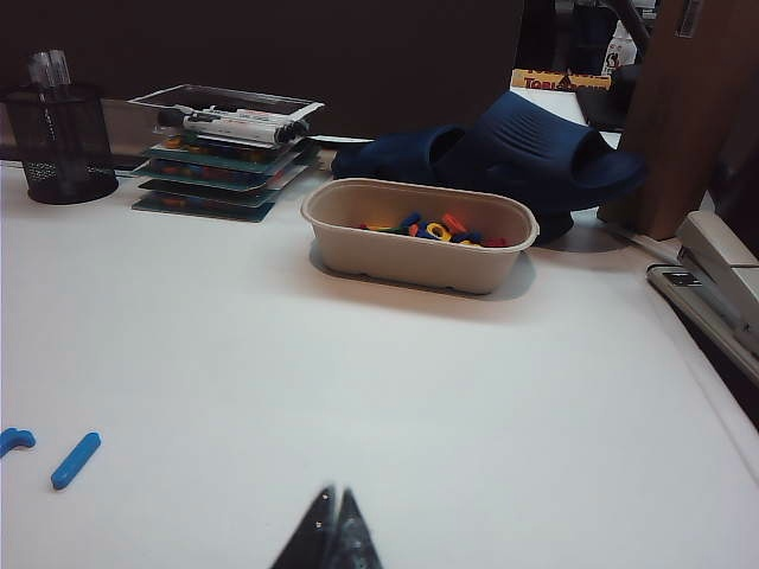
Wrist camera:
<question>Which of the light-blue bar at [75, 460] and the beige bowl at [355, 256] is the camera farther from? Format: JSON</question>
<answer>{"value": "beige bowl"}</answer>
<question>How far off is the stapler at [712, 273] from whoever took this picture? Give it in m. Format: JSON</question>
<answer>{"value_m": 0.400}</answer>
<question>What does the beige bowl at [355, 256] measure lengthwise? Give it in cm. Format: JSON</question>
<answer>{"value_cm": 16.7}</answer>
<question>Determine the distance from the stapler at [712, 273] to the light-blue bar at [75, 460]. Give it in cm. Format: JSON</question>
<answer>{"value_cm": 42.6}</answer>
